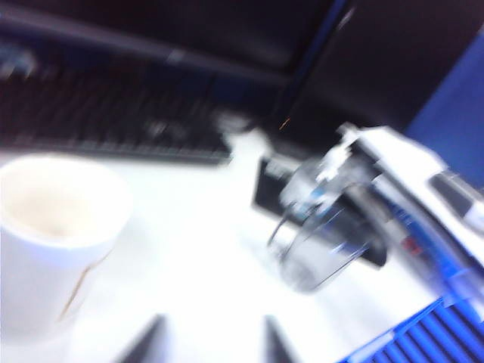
<question>What is the projected distance from the fingertips to the white ceramic cup seen at column 52, row 243 along the approach direction? (Unit: cm) Digits only.</question>
<answer>9.0</answer>
<question>Is the white ceramic cup seen at column 52, row 243 leftward or rightward of the gripper?</question>
<answer>left</answer>
